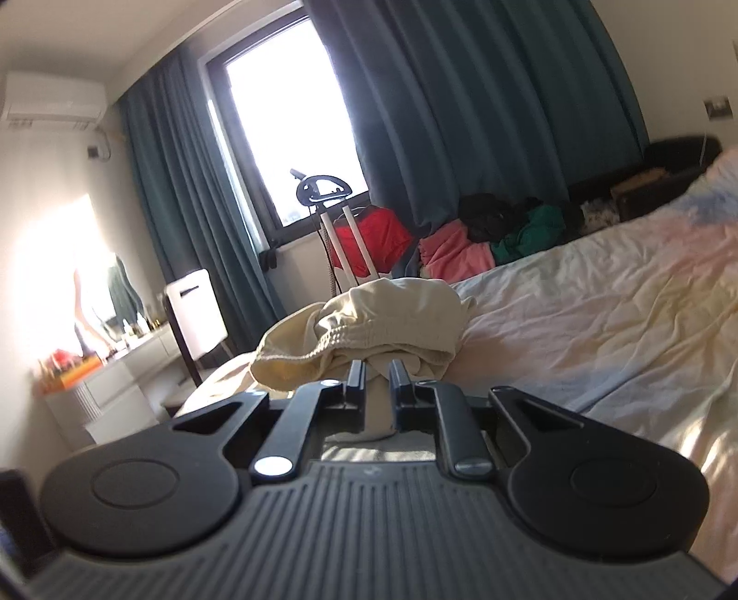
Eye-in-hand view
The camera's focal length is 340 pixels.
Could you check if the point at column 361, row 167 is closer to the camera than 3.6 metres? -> Yes.
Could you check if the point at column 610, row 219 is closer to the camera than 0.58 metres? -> No.
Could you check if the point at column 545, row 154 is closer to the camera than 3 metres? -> Yes.
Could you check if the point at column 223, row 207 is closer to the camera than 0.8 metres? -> No.
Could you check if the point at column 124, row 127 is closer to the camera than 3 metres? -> Yes.
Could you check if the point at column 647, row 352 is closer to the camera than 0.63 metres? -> Yes.
